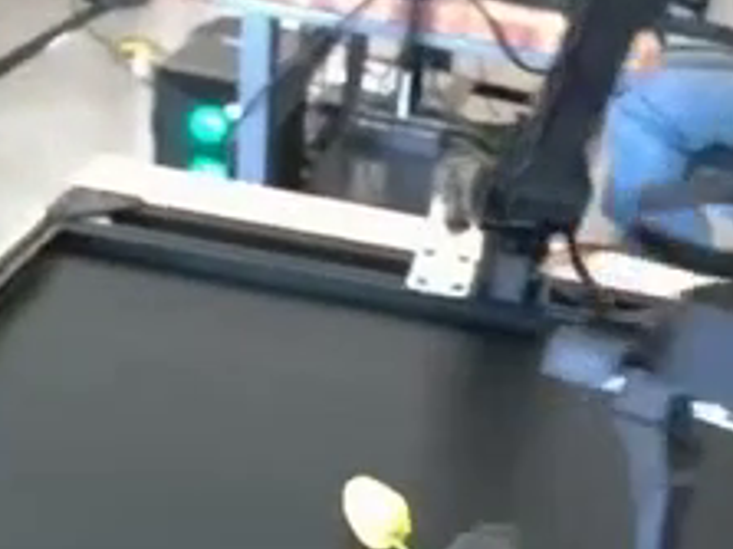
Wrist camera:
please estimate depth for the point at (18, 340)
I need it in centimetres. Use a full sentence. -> The camera's distance to the point at (18, 340) comes out to 80.4 cm.
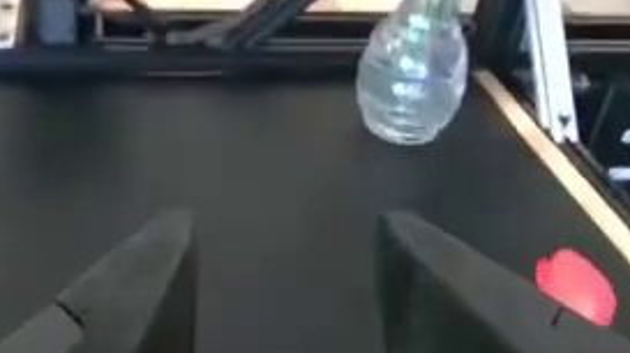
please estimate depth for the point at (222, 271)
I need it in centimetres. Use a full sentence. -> The camera's distance to the point at (222, 271) comes out to 40.9 cm.
